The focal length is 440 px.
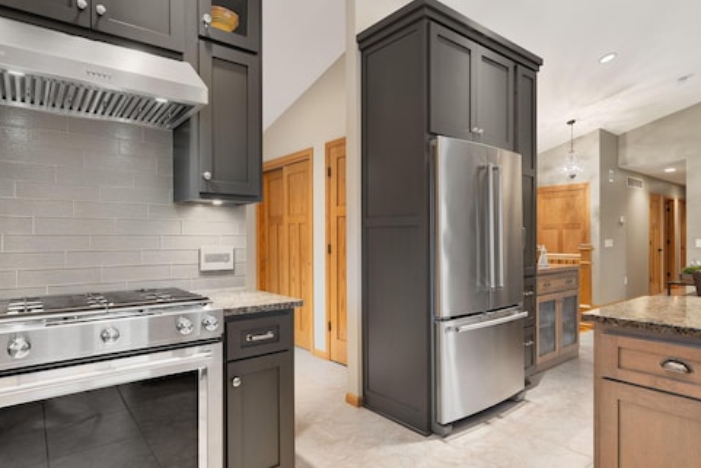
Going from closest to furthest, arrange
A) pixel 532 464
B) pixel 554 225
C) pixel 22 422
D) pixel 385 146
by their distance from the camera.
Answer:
1. pixel 22 422
2. pixel 532 464
3. pixel 385 146
4. pixel 554 225

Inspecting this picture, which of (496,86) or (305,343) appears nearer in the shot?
(496,86)

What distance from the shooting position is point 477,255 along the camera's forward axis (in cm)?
277

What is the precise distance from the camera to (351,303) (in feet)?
10.6

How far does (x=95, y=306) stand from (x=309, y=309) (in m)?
3.06

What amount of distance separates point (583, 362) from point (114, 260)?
163 inches

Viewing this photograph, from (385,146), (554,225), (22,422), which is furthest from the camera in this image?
(554,225)

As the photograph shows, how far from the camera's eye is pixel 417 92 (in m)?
2.73

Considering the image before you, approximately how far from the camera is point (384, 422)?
2878mm

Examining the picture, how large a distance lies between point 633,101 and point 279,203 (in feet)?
17.3

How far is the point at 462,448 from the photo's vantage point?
8.15 ft

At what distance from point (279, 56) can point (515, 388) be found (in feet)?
10.9

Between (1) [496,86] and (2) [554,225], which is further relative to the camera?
(2) [554,225]

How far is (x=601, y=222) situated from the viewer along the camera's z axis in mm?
6792

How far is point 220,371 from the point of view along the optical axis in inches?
71.0

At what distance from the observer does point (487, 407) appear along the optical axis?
2886mm

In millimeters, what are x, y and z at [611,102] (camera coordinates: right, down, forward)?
(3691, -1849, 5982)

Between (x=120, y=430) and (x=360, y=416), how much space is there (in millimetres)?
1742

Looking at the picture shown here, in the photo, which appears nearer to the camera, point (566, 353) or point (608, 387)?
point (608, 387)

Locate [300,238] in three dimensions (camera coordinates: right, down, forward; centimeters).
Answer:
(-52, 5, 471)

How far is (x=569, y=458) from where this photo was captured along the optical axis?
91.7 inches

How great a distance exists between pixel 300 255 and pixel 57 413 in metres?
3.28

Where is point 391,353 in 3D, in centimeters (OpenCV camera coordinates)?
(28, 81, 291)
